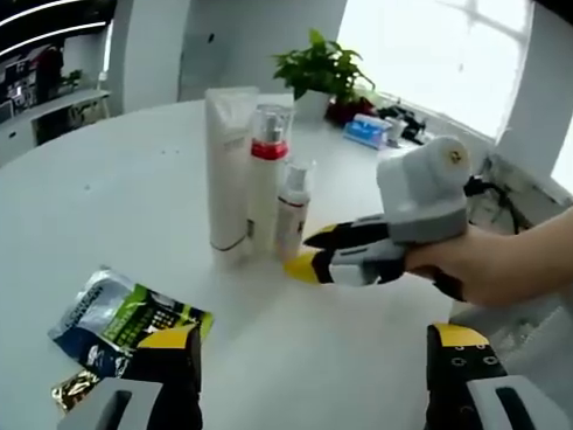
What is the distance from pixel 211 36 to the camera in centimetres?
242.5

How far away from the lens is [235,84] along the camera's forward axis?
264.2 cm

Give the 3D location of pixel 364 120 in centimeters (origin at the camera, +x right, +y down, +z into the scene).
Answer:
(26.1, -32.3, 77.2)

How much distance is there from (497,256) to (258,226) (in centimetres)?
23.5

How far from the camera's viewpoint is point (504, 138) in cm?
138.0

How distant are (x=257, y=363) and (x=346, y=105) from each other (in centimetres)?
98.9

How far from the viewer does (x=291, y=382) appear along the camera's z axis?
172 mm

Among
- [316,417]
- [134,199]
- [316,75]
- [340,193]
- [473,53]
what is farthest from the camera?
[473,53]

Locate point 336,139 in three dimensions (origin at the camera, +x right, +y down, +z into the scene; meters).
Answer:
(0.162, -0.248, 0.774)

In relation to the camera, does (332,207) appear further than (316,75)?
No

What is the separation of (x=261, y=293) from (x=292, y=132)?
24.11 inches

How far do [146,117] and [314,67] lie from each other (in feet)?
2.165

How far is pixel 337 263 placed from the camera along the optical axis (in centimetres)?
20.8

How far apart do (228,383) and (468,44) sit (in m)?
2.483

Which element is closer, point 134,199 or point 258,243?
point 258,243

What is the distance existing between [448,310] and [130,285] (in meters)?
0.379

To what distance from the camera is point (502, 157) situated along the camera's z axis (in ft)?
4.750

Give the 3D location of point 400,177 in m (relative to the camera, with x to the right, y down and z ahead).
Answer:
(0.078, -0.027, 0.157)

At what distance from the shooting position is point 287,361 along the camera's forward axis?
189 mm

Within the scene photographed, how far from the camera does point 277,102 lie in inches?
47.32

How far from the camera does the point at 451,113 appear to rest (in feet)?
5.489

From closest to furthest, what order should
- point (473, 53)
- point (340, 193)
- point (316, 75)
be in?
point (340, 193) → point (316, 75) → point (473, 53)

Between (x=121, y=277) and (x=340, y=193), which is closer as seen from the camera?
(x=121, y=277)
